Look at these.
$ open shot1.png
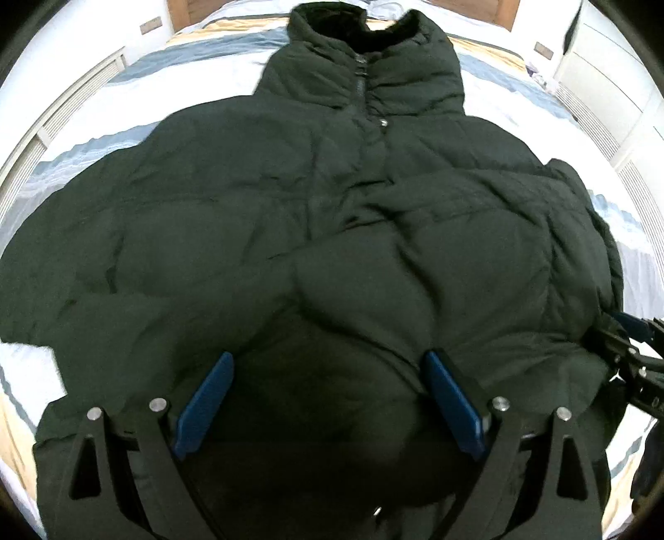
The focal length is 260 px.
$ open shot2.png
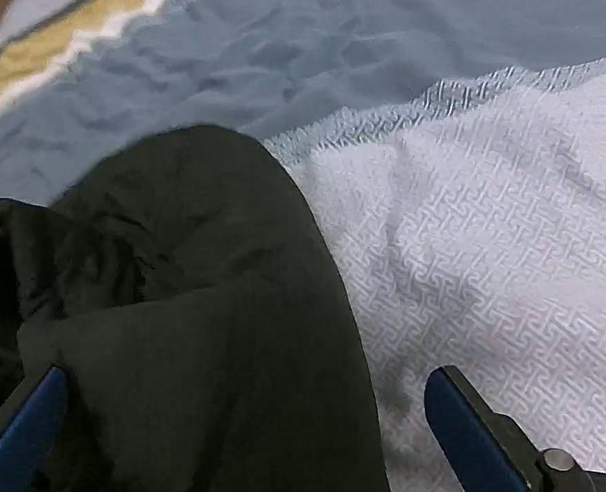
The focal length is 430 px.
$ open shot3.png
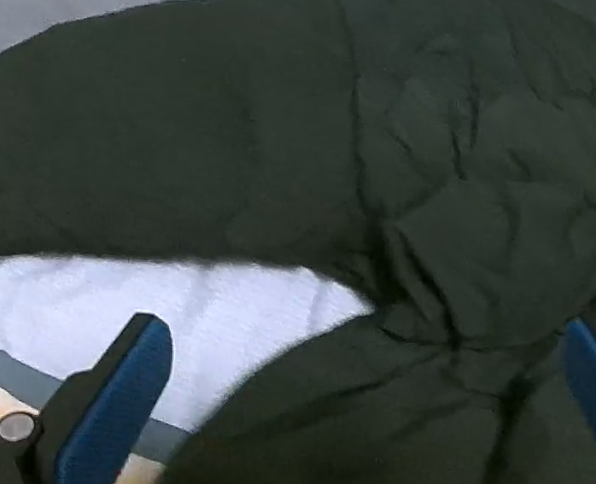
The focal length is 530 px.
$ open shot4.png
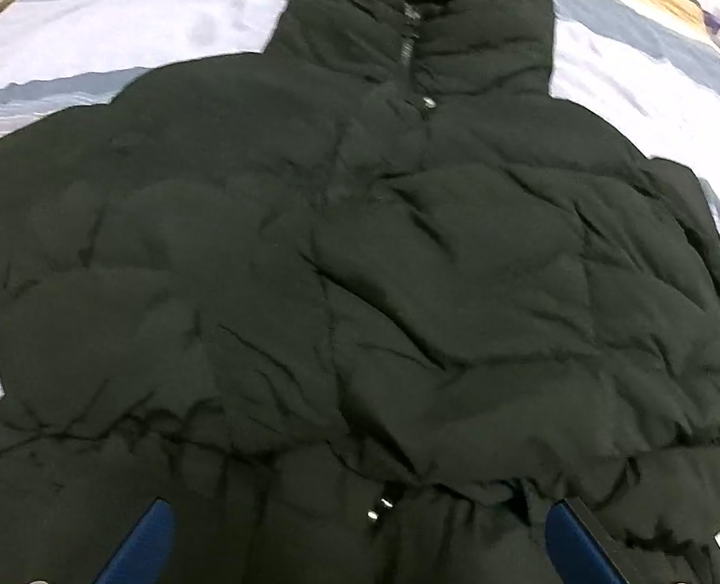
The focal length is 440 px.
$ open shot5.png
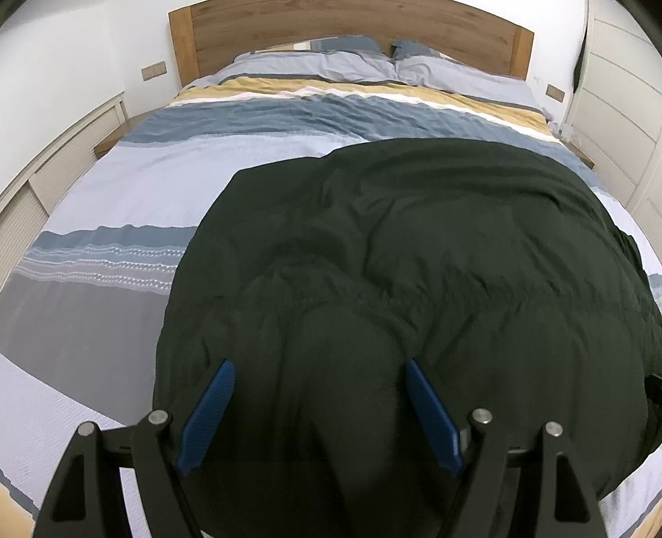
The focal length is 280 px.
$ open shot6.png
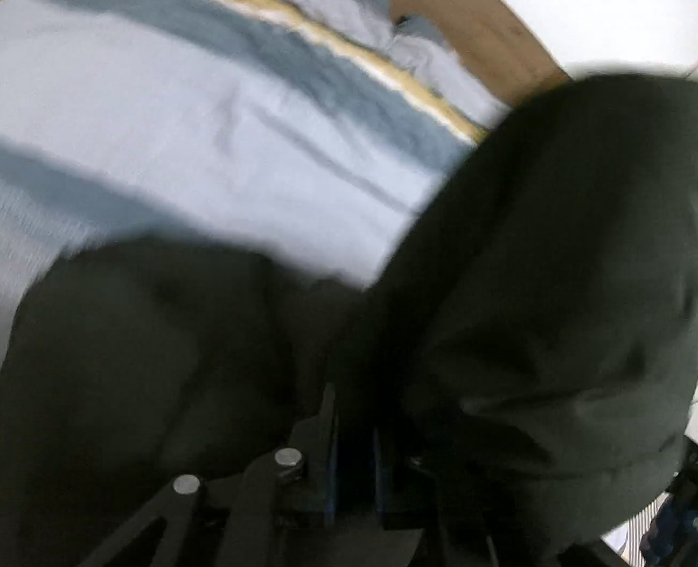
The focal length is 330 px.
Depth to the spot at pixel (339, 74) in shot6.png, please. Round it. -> 54 centimetres
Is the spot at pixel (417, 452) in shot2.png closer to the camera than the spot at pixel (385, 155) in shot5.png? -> yes
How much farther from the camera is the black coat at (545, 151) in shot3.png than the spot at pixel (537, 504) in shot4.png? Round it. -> 13 centimetres
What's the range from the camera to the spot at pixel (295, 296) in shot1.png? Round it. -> 11 centimetres
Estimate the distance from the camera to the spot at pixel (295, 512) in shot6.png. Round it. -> 6 centimetres
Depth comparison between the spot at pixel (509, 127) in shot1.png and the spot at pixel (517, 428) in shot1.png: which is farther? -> the spot at pixel (509, 127) in shot1.png
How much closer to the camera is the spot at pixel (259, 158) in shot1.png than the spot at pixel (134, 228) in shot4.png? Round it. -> 6 centimetres
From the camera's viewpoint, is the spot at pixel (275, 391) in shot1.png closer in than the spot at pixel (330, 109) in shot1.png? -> yes
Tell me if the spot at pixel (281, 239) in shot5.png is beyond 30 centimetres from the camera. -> no
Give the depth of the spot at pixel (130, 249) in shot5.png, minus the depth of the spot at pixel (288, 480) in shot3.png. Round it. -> 9 centimetres
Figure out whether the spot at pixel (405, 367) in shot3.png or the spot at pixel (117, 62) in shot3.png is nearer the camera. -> the spot at pixel (405, 367) in shot3.png
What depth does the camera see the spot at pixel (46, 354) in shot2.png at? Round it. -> 11 centimetres
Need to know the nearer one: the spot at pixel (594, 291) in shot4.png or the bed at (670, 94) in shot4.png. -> the spot at pixel (594, 291) in shot4.png
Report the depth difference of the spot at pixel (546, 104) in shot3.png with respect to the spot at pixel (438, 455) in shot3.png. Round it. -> 10 centimetres
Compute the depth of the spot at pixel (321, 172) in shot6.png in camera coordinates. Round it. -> 34 centimetres
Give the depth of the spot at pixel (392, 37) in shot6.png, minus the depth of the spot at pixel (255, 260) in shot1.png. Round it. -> 69 centimetres
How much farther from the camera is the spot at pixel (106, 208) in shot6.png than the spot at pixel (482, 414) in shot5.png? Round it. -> 12 centimetres
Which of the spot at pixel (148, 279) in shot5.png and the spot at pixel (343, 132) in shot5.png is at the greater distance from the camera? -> the spot at pixel (343, 132) in shot5.png
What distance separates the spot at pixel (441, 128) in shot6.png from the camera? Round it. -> 74 centimetres
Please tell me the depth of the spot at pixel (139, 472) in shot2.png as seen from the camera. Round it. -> 10 centimetres
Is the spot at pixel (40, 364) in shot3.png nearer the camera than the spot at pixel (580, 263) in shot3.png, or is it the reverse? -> the spot at pixel (580, 263) in shot3.png
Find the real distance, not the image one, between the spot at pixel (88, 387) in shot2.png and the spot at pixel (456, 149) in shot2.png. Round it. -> 20 centimetres
